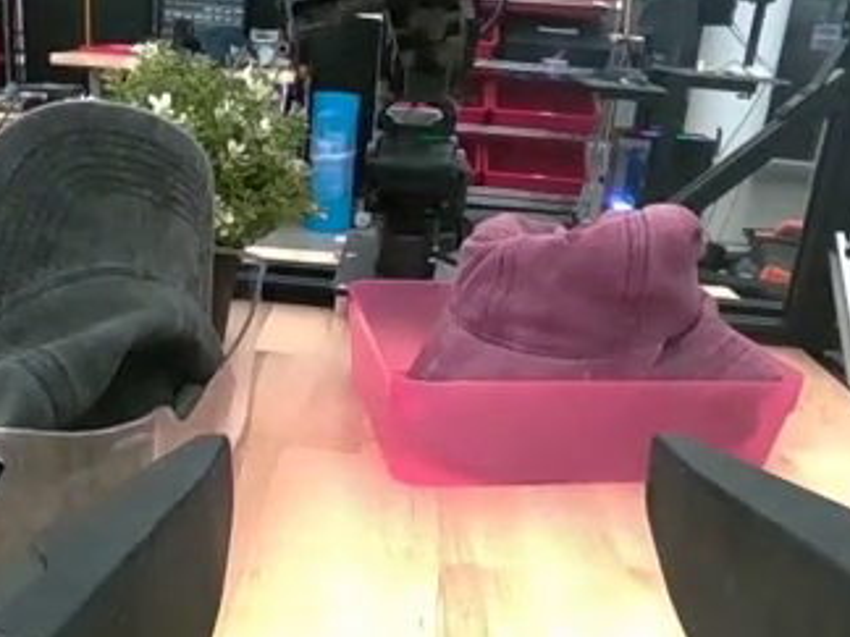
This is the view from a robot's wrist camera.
The distance between the lens and the hat at 581,308 is 50 cm.
The remaining forward travel before the fingers are even with the pink tray at 463,431 is 36 cm.
The arm's lateral step to align the jaws with the pink tray at 463,431 is 4 cm right.
Aligning the TCP with the hat at 581,308 requires a shift to the right.
